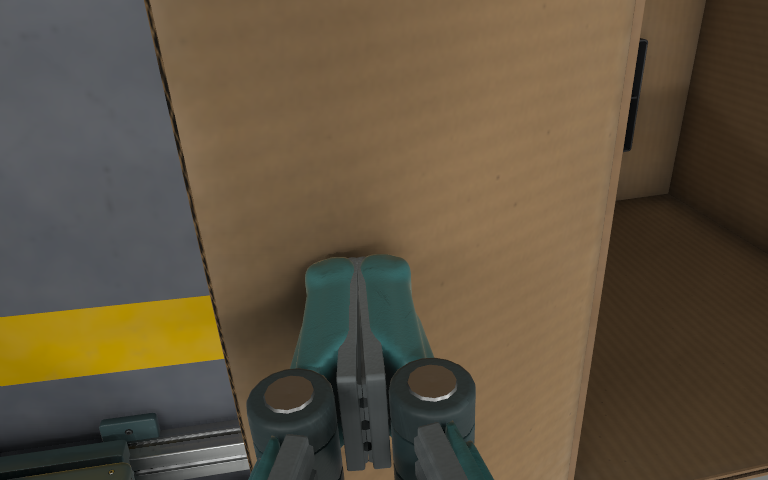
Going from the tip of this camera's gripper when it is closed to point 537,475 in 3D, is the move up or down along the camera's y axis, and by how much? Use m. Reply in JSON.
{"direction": "down", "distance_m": 0.085}

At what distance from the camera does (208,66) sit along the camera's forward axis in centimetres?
10.8

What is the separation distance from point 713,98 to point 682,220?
0.405 ft

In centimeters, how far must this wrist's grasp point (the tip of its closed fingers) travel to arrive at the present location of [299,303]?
1.8

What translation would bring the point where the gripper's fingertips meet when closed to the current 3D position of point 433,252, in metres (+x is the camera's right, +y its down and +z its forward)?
(0.019, -0.017, 0.032)

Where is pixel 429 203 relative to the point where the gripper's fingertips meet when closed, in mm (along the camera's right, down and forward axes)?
(18, -31, 24)

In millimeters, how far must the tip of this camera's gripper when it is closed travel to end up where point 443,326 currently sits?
53

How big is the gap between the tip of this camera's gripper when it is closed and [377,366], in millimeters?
30

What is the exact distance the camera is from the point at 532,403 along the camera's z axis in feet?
0.77

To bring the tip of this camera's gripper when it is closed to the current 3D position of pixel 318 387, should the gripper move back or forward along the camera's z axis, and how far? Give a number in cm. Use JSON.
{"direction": "back", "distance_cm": 3.5}

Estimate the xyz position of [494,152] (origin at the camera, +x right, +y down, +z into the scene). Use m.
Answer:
(0.032, -0.025, 0.167)

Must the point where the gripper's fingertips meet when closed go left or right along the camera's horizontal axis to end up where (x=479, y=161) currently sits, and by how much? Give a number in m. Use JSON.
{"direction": "right", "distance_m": 0.032}

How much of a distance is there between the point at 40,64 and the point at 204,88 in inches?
18.08

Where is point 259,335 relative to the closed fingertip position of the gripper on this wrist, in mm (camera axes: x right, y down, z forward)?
(-25, 2, 4)

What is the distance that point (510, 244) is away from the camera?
18.7 cm

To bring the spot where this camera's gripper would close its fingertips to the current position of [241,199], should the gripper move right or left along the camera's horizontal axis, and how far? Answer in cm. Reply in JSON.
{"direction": "left", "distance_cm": 2.5}

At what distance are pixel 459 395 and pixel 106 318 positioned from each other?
0.58m

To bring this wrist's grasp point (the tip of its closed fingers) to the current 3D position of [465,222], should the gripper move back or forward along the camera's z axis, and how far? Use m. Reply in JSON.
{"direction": "forward", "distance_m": 0.036}

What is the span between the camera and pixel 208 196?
4.63 inches

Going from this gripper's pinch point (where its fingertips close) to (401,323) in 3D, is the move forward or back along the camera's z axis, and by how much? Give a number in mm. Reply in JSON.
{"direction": "back", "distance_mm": 19}
